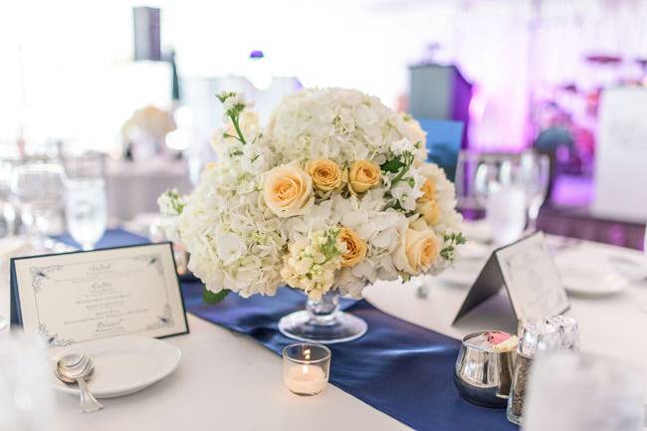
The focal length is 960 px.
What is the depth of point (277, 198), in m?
1.133
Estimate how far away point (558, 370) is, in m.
0.828
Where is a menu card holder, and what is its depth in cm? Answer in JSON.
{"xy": [521, 280], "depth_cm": 132.7}
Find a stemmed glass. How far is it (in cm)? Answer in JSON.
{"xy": [38, 197], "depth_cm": 158.5}
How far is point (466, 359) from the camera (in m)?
1.107
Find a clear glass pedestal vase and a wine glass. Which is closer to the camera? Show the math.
Clear glass pedestal vase: at (323, 323), depth: about 130.2 cm
Wine glass: at (502, 196), depth: about 167.2 cm
Compare the depths: 130.2 < 167.2
Closer: clear glass pedestal vase
